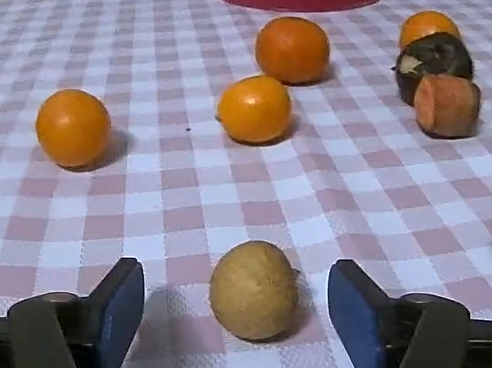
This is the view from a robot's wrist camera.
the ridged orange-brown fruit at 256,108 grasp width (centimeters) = 3
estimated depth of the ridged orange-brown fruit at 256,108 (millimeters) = 257
